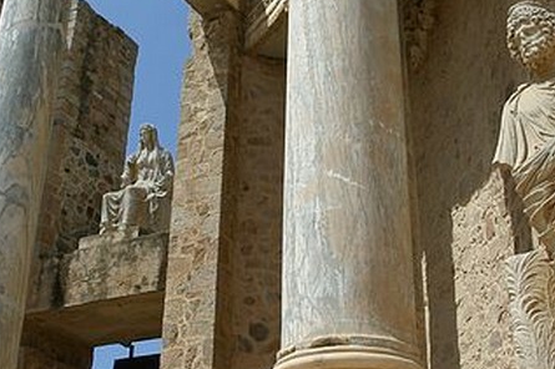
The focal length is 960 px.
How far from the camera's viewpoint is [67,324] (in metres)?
13.4

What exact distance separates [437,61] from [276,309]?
10.8ft

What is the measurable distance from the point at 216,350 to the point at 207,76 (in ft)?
12.0

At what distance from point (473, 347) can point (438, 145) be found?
8.72 ft

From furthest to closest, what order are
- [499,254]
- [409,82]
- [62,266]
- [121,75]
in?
[121,75]
[62,266]
[409,82]
[499,254]

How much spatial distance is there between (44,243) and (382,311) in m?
9.63

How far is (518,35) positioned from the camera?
5.19 meters

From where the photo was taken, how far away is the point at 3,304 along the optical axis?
26.0 feet

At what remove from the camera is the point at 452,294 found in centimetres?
874

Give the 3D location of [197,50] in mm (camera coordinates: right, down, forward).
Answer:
(-1034, -1745, 12436)

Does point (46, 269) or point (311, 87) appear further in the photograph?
point (46, 269)

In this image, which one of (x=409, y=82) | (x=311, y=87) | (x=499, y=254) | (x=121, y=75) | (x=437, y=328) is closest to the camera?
(x=311, y=87)

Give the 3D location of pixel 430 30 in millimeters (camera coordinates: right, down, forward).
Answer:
(1743, -1750, 10781)

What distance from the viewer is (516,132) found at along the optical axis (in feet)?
16.3

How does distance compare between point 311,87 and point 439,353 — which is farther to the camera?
point 439,353

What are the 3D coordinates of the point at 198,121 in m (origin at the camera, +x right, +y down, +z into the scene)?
(-0.96, -0.78, 11.85)

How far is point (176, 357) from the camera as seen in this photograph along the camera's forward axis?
1037 cm

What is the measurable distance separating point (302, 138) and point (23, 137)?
4.23 metres

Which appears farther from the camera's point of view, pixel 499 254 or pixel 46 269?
pixel 46 269

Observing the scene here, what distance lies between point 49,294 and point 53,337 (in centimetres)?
111

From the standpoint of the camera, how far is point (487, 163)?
27.5ft

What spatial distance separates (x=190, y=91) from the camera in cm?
1221

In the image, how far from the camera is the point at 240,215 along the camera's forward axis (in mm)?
11277
